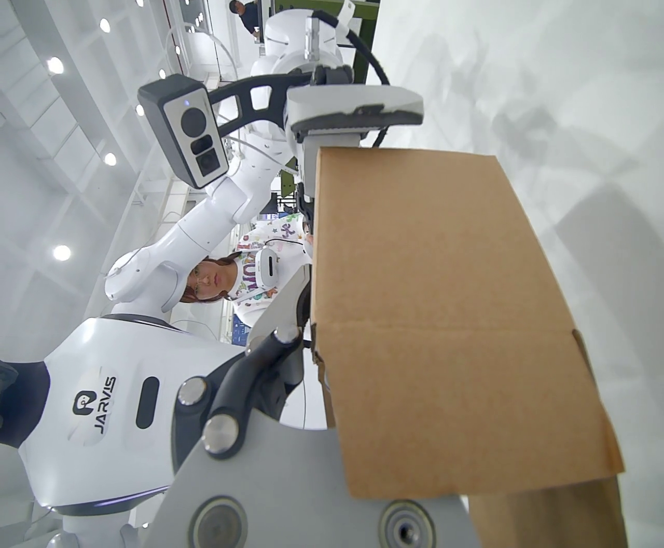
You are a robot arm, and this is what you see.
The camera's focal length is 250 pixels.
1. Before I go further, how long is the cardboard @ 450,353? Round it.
0.11 m
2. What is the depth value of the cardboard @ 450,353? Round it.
0.06 m
